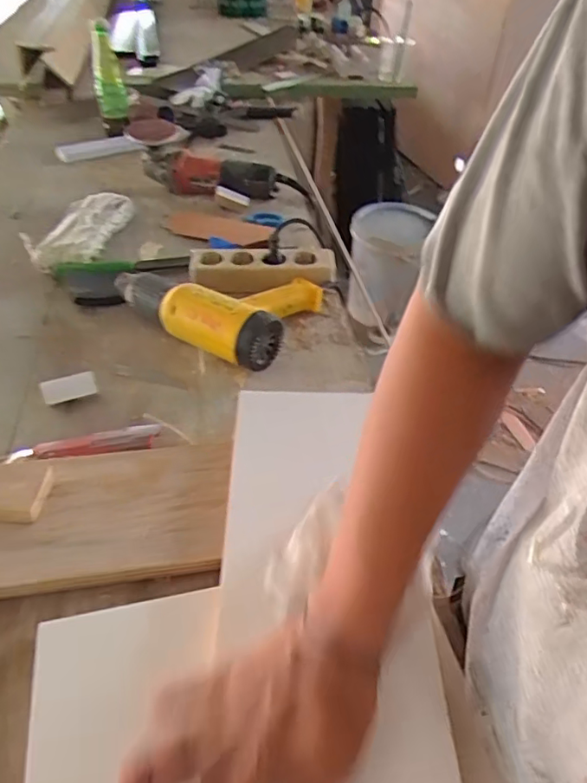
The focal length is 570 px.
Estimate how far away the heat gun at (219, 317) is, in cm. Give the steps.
Edges: (115, 286), (324, 296)
Actual span ≈ 27.3 cm
Span in the image = √((324 - 115)² + (296 - 286)²) = 209 px
Distance = focal length · actual span / span in the image = 570 · 27.3 / 209 = 74.5 cm
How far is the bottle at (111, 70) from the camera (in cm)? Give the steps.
Edges: (93, 21), (118, 120)
Actual span ≈ 22.0 cm
Span in the image = √((118 - 93)² + (120 - 21)²) = 102 px
Distance = focal length · actual span / span in the image = 570 · 22.0 / 102 = 122.9 cm
